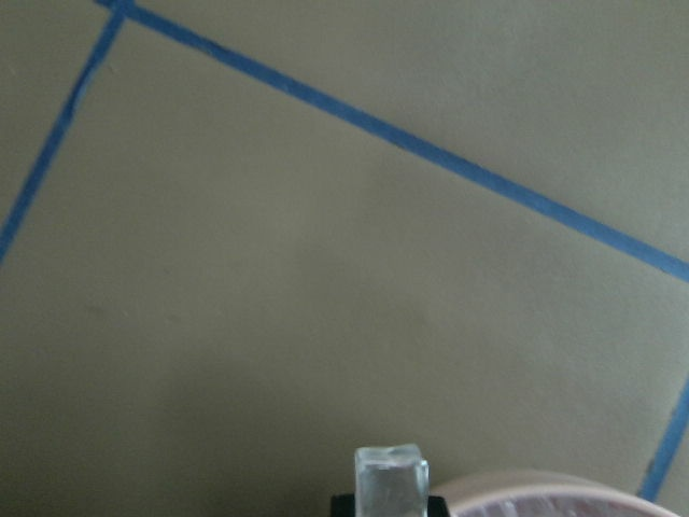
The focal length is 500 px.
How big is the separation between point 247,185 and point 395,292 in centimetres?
11.0

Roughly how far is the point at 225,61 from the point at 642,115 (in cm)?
25.2

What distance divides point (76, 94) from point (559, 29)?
0.974 ft

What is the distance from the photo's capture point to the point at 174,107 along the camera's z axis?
30.5 centimetres

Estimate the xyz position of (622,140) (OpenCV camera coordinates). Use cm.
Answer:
(16.4, -6.9, 29.4)

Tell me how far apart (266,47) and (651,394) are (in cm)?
30.6

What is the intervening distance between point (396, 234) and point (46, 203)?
0.215m

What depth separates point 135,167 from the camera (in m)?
0.304

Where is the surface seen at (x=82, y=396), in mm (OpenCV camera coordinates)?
(-158, 84, 298)

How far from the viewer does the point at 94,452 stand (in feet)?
0.970

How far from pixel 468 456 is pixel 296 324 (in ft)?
0.411

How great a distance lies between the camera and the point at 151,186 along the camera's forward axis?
0.303m

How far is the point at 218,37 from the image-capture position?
306 millimetres

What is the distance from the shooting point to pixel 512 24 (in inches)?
11.82

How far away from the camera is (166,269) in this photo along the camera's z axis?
0.984 feet

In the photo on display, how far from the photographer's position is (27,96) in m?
0.308

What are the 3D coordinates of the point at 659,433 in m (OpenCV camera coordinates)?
(0.180, 0.101, 0.285)

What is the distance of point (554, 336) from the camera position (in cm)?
29.0
